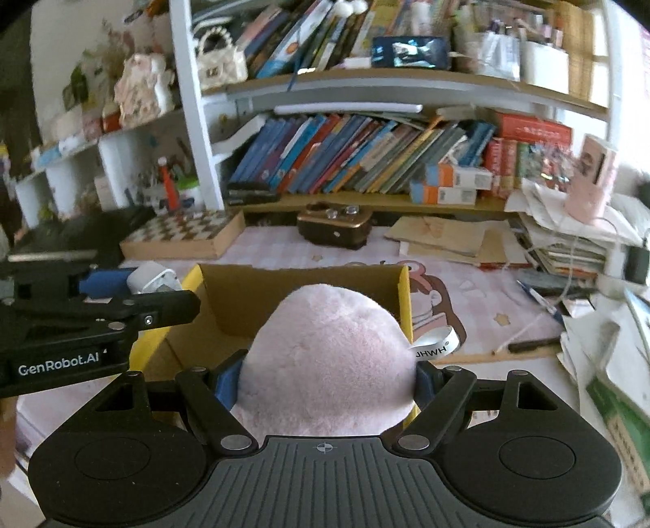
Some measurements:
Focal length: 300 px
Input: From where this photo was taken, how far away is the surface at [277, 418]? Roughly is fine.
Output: about 9 centimetres
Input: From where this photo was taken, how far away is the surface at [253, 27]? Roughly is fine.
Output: about 46 centimetres
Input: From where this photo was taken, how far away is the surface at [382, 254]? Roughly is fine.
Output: about 54 centimetres
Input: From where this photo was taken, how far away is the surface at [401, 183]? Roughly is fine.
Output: about 65 centimetres
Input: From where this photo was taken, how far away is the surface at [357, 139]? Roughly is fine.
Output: about 61 centimetres
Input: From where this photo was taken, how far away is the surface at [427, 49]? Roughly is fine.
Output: about 43 centimetres
